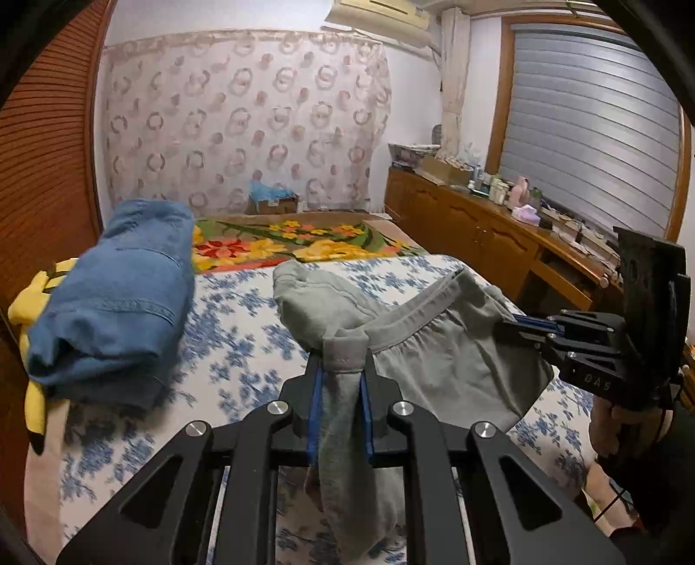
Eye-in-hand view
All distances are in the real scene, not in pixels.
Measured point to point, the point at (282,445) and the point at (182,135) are 2.0 m apart.
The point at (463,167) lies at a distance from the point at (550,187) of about 0.6 m.
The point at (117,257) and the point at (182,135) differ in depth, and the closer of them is the point at (117,257).
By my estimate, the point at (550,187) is 1.2 m from the camera.
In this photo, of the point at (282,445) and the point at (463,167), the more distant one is the point at (463,167).
